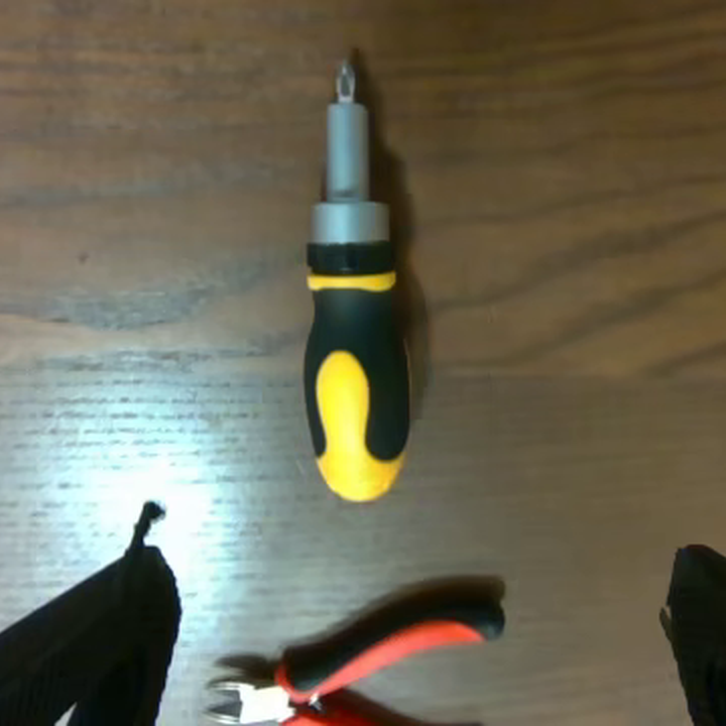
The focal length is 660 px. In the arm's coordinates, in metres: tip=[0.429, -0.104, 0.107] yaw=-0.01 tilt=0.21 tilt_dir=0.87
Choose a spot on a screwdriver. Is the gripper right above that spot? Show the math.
Screwdriver: pixel (353, 364)
Going straight down, the gripper lands at: (376, 403)
Offset right in the picture ≈ -0.005 m
Offset up in the picture ≈ 0.011 m
Picture right, in the arm's axes = (cos(yaw), sin(yaw)) = (cos(-0.01), sin(-0.01)) = (1.000, -0.010)
Picture up, in the arm's axes = (-sin(yaw), cos(yaw)) = (0.010, 1.000)
Move = offset right × picture right + offset up × picture up = -0.005 × (1.000, -0.010) + 0.011 × (0.010, 1.000) = (-0.005, 0.011) m
Goal = tip + move = (0.429, -0.104) + (-0.005, 0.011) = (0.424, -0.093) m
Length of the move = √((-0.005)² + 0.011²) = 0.012 m
Lined up (within 0.02 m)? 0.012 < 0.02, so yes
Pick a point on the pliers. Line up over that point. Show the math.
Pliers: pixel (420, 626)
Going straight down, the gripper lands at: (376, 403)
Offset right in the picture ≈ 0.016 m
Offset up in the picture ≈ -0.091 m
Picture right, in the arm's axes = (cos(yaw), sin(yaw)) = (cos(-0.01), sin(-0.01)) = (1.000, -0.010)
Picture up, in the arm's axes = (-sin(yaw), cos(yaw)) = (0.010, 1.000)
Move = offset right × picture right + offset up × picture up = 0.016 × (1.000, -0.010) + (-0.091) × (0.010, 1.000) = (0.015, -0.091) m
Goal = tip + move = (0.429, -0.104) + (0.015, -0.091) = (0.444, -0.195) m
Length of the move = √(0.015² + (-0.091)²) = 0.092 m
Lined up before the move (within 0.02 m)? 0.092 ≥ 0.02, so no
